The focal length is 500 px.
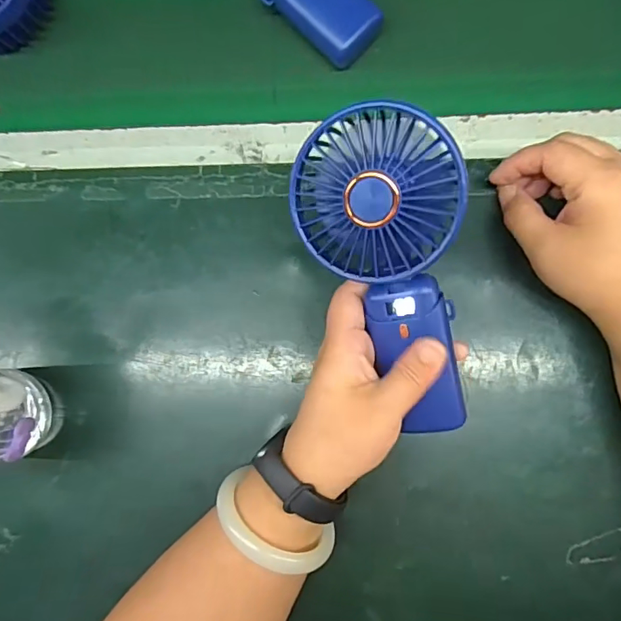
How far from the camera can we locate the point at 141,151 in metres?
0.366

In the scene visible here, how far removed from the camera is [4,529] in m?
0.335

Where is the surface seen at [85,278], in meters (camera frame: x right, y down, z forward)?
(-0.163, -0.022, 0.352)

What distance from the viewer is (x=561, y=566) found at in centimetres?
33.0

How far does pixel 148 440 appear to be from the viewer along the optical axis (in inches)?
13.81

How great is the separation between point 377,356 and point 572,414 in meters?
0.145

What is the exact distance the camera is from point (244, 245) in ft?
1.158

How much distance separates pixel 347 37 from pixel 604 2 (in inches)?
8.48

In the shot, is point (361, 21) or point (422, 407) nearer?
point (422, 407)

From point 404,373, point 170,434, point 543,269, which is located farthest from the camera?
point 170,434

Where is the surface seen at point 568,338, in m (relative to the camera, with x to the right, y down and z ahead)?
(0.168, 0.020, 0.341)

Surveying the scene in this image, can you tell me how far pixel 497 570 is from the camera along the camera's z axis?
33.0 cm

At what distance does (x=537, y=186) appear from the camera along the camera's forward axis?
0.339m

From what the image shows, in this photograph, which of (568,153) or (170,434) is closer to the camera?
(568,153)

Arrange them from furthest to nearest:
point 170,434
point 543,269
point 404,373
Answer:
1. point 170,434
2. point 543,269
3. point 404,373

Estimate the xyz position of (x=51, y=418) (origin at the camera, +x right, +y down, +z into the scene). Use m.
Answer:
(-0.185, 0.077, 0.341)

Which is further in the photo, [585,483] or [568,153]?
[585,483]

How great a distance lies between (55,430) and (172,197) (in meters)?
0.186

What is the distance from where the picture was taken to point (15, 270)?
13.90 inches

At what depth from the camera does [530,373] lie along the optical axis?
0.341 metres

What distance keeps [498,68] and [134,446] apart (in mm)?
445

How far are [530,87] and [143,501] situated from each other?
0.476 metres

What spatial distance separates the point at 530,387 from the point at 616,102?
0.275 m
